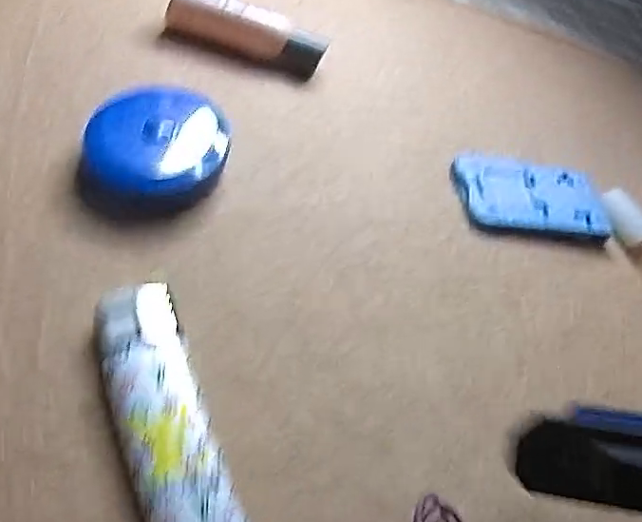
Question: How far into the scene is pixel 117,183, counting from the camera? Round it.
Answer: 0.15m.

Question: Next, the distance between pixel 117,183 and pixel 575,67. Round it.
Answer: 0.25m.

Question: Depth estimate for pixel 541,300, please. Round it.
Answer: 0.17m.

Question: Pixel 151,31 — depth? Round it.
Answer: 0.20m.

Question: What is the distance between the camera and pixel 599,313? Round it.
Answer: 0.18m.

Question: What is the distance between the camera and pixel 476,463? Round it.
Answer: 0.14m.

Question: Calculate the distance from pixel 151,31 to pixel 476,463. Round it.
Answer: 0.18m.

